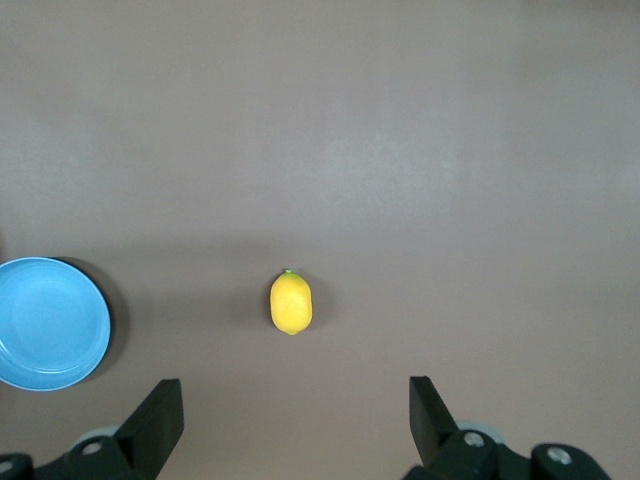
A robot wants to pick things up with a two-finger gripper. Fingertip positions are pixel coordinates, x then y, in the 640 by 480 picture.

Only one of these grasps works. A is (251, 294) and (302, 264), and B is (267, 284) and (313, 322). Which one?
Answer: B

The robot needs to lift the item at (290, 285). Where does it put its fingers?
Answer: [[264, 302], [318, 301]]

